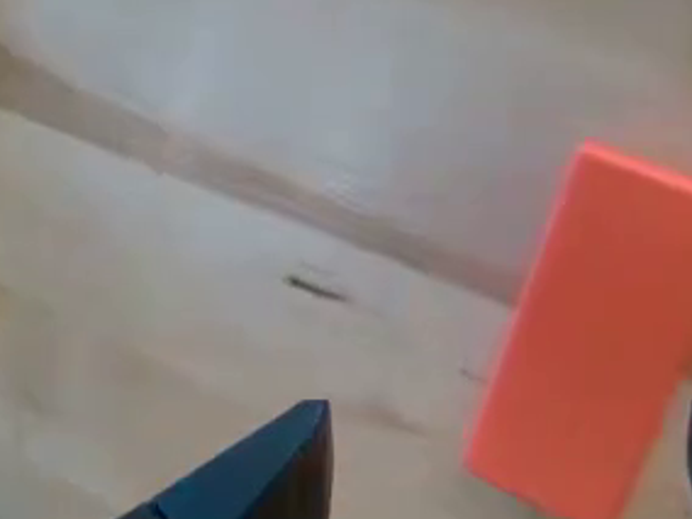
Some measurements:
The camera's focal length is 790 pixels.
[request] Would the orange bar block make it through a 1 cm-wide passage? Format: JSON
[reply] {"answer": false}
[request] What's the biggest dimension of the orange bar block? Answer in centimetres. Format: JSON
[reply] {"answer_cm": 6.2}
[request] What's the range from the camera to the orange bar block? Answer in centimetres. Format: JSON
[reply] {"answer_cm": 12.6}
